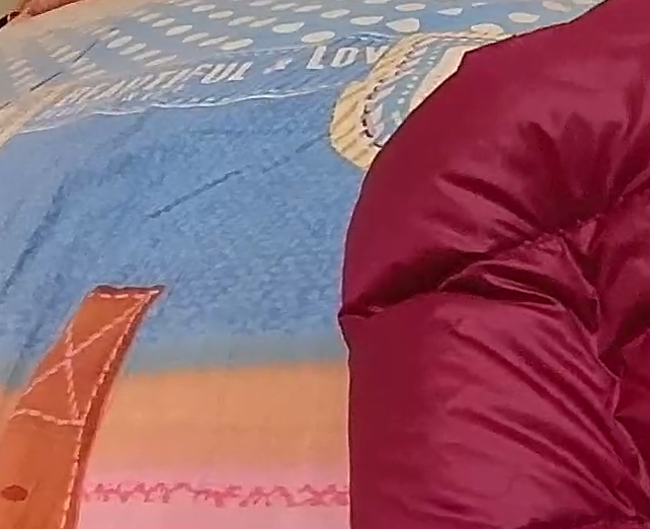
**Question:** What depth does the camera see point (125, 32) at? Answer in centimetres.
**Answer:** 69.5 cm

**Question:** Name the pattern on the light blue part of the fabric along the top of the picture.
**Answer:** White dots

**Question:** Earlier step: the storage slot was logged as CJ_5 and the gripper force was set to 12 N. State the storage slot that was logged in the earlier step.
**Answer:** CJ_5

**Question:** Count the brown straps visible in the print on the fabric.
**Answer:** There is one brown strap.

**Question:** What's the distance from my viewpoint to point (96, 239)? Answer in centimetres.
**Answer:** 27.7 cm

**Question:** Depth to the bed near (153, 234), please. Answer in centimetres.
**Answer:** 27.3 cm

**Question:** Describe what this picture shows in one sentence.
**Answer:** A shiny, puffy maroon quilted item, like a padded jacket, lies on a bedsheet-like fabric printed with blue, orange and pink areas, a brown strap and white lettering.

